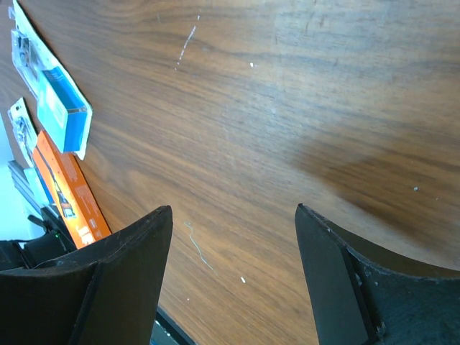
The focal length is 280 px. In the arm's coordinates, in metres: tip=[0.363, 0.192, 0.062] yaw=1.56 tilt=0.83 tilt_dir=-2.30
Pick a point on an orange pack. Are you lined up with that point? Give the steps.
Orange pack: pixel (61, 172)
Spot straight below the gripper: (283, 182)
Error right in the picture ≈ -0.337 m
Error up in the picture ≈ -0.066 m, after correcting for the viewing angle (in raw pixels, the point is above the landing spot)
Picture right, in the arm's axes = (cos(yaw), sin(yaw)) = (cos(1.56), sin(1.56)) = (0.011, 1.000)
Picture up, in the arm's axes = (-sin(yaw), cos(yaw)) = (-1.000, 0.011)
Move = error right × picture right + error up × picture up = -0.337 × (0.011, 1.000) + (-0.066) × (-1.000, 0.011) = (0.062, -0.338) m
Goal = tip + move = (0.363, 0.192) + (0.062, -0.338) = (0.425, -0.146) m
Distance to move = √(0.062² + (-0.338)²) = 0.344 m
Lined up (within 0.02 m)? 0.344 ≥ 0.02, so no
